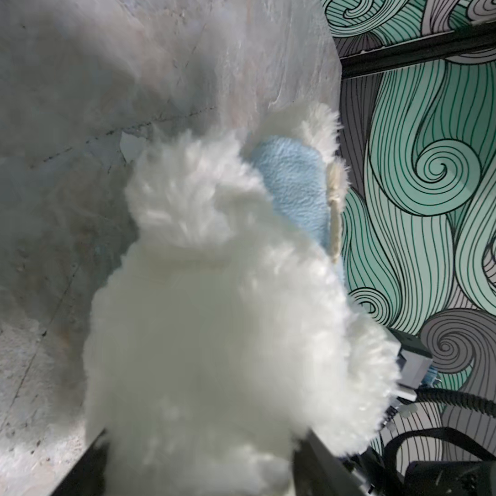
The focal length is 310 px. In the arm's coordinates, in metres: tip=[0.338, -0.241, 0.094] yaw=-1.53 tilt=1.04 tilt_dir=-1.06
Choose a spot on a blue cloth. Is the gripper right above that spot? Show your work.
Blue cloth: at (289, 163)
Where the gripper would land: (205, 442)
Gap right in the picture ≈ 0.077 m
Gap up in the picture ≈ 0.093 m
Picture right, in the arm's axes = (cos(yaw), sin(yaw)) = (cos(-1.53), sin(-1.53)) = (0.041, -0.999)
Picture up, in the arm's axes = (-sin(yaw), cos(yaw)) = (0.999, 0.041)
Move = gap right × picture right + gap up × picture up = 0.077 × (0.041, -0.999) + 0.093 × (0.999, 0.041) = (0.096, -0.073) m
Goal = tip + move = (0.338, -0.241) + (0.096, -0.073) = (0.434, -0.314) m
Length of the move = √(0.096² + (-0.073)²) = 0.121 m
Lined up (within 0.02 m)? 0.121 ≥ 0.02, so no
